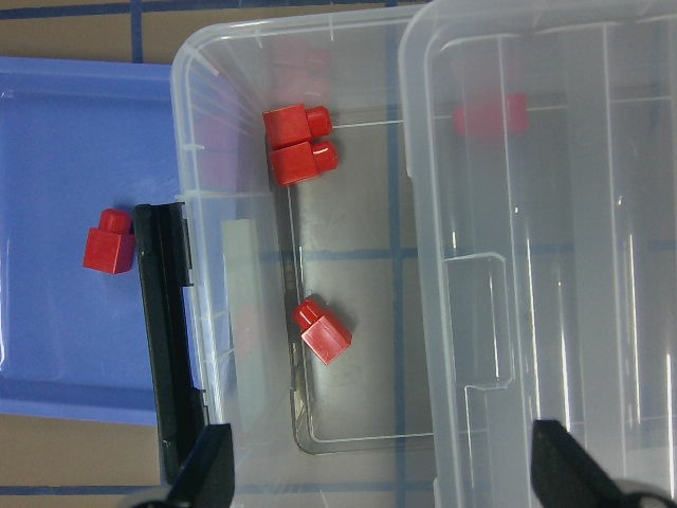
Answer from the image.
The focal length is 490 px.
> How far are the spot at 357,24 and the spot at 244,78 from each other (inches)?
4.0
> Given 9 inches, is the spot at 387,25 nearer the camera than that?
No.
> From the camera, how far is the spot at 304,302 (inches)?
18.1
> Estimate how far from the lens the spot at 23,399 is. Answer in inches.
18.6
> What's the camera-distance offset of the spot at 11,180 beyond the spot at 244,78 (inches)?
4.7
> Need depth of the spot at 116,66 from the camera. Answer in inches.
17.3
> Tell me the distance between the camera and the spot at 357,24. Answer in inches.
11.4
